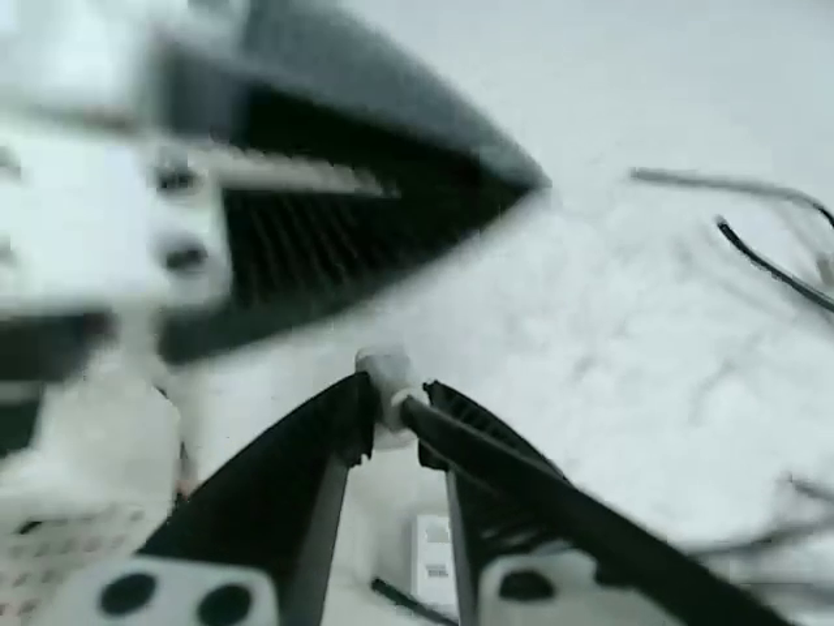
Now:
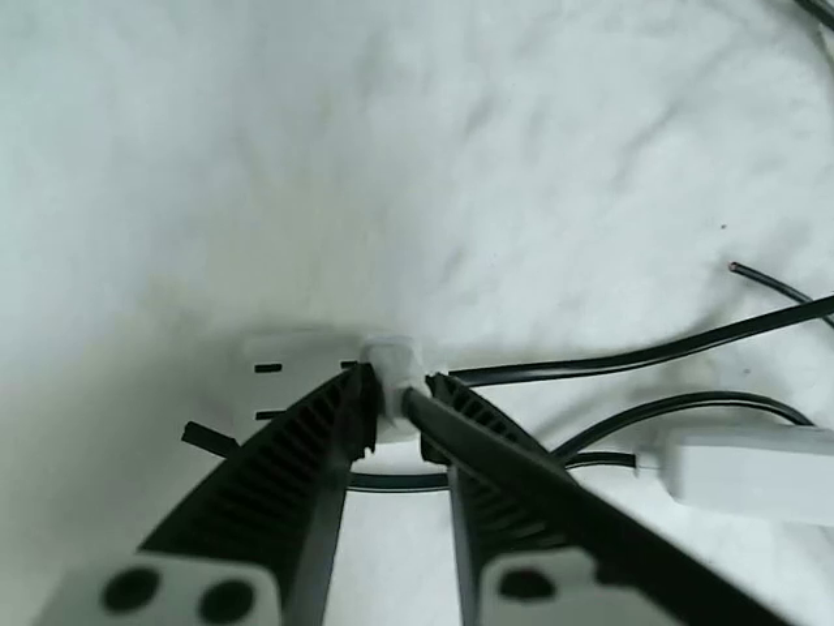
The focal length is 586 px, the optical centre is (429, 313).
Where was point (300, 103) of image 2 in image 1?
[458, 350]
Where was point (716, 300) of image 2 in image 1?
[785, 503]
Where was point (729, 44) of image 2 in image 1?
[764, 312]
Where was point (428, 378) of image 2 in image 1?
on the gripper
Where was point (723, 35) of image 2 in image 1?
[758, 306]
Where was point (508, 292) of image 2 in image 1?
[613, 489]
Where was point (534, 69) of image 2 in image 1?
[620, 329]
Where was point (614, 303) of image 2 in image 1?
[700, 501]
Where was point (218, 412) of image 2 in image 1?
[392, 572]
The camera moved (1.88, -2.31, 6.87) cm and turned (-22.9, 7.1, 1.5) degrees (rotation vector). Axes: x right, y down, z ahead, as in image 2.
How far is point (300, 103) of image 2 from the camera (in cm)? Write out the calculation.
In image 1: (458, 350)
Lens distortion: small
Without the rotation = (458, 350) rotated by (22.9, -7.1, -1.5) degrees = (382, 108)
Parallax in x = 382 - 300 = 82 px
Pixels from centre = 382 - 429 = -47 px
Depth = (focal length * move right - pixels from centre * move ahead) / parallax = (586 * 1.88 - (-47) * 6.87) / 82 = (1101.68 - (-322.89)) / 82 = 1424.57 / 82 = 17.4 cm
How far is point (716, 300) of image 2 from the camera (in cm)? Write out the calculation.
In image 1: (785, 503)
Lens distortion: small
Without the rotation = (785, 503) rotated by (22.9, -7.1, -1.5) degrees = (681, 251)
Parallax in y = 251 - 300 = -49 px
Pixels from centre = 251 - 313 = -62 px
Depth = (focal length * move down - pixels from centre * move ahead) / parallax = (586 * (-2.31) - (-62) * 6.87) / (-49) = (-1353.66 - (-425.94)) / (-49) = -927.72 / (-49) = 18.9 cm
